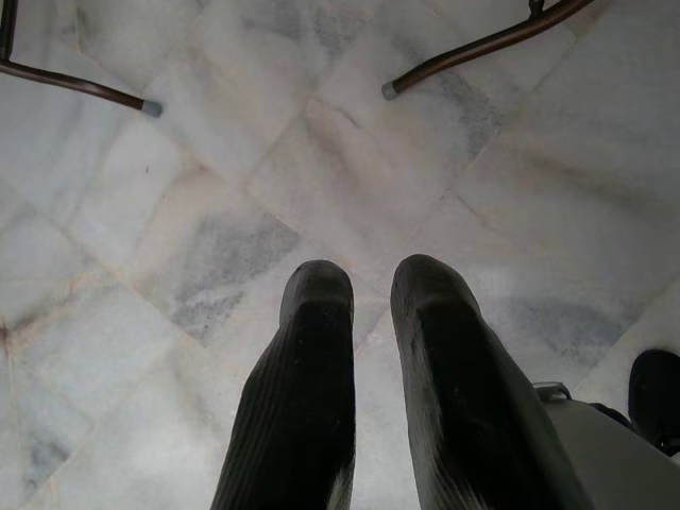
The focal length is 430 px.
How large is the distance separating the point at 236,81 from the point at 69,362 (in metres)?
0.54

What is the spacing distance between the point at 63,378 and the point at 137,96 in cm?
49.5

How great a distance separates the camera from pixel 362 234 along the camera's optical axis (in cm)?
64.4

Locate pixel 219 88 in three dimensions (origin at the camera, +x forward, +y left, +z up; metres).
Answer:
(0.706, 0.203, 0.271)

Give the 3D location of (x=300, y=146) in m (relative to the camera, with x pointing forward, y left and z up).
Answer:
(0.671, 0.067, 0.167)

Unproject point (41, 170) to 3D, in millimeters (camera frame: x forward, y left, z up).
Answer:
(774, 544, 150)

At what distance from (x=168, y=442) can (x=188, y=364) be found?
125mm

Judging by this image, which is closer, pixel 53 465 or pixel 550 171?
pixel 550 171

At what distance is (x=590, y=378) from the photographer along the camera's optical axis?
22.58 inches

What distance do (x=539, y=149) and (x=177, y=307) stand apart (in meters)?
0.60

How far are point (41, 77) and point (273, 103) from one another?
358 millimetres

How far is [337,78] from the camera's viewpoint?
2.192 ft

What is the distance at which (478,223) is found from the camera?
0.62 meters

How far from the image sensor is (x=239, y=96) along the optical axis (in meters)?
0.70

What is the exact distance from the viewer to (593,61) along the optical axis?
1.978 ft

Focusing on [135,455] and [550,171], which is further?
[135,455]

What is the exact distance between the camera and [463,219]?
62.0 centimetres

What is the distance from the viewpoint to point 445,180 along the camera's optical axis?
2.062 feet

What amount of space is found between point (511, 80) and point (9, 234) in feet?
2.90

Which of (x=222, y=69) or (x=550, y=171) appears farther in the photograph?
(x=222, y=69)

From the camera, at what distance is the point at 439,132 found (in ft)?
2.08
